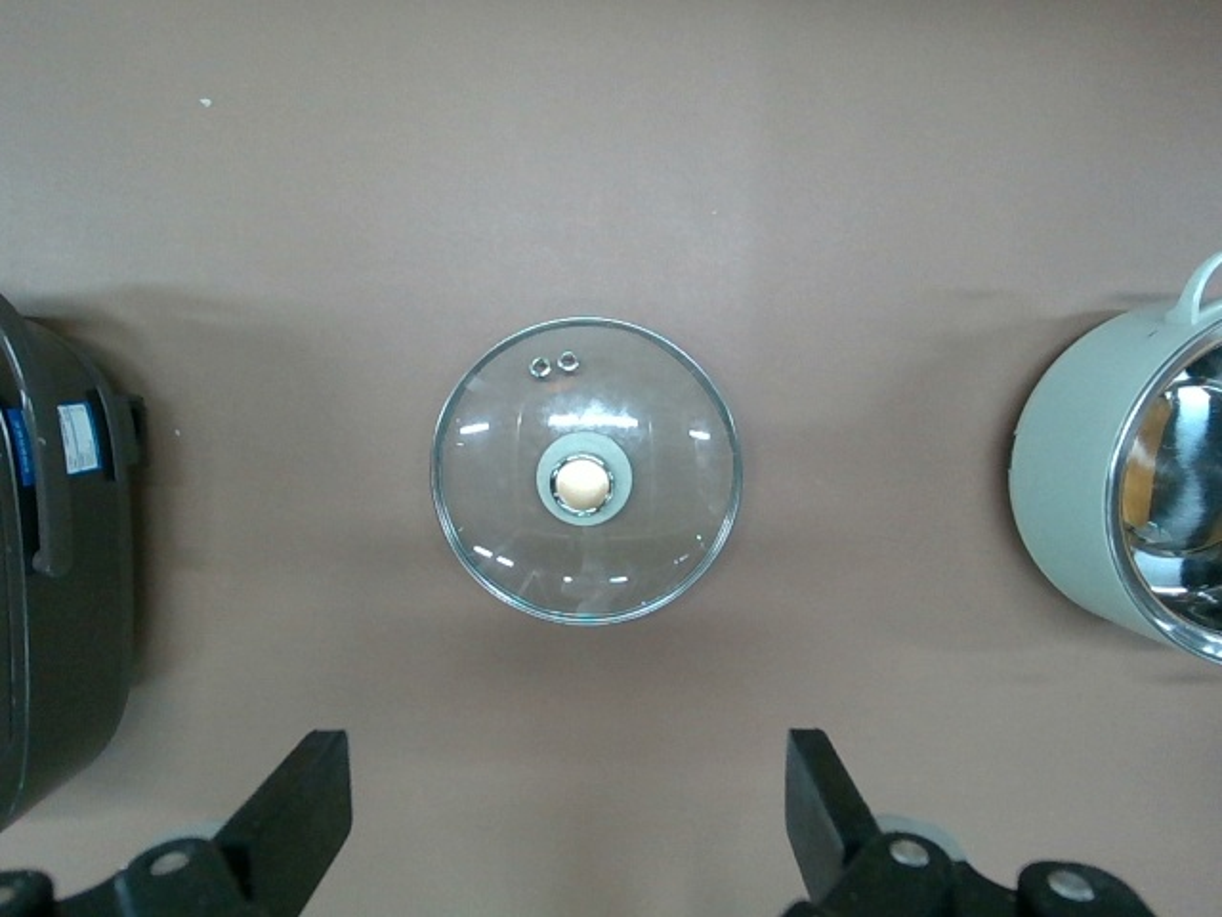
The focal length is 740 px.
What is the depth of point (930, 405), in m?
0.571
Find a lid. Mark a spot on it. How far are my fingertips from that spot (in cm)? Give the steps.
Where the fingertips would meet: at (570, 746), depth ≈ 16.4 cm
Lid: at (587, 463), depth ≈ 51.8 cm
Ahead = object depth - fingertip depth = 51.8 - 16.4 = 35.4 cm
Right of the fingertips ≈ -1.1 cm
Down from the fingertips ≈ -6.5 cm
Straight-line distance = √(ahead² + right² + down²) = √(35.4² + (-1.1)² + (-6.5)²) = 36.0 cm
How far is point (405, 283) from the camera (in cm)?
55.5
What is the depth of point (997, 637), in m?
0.596
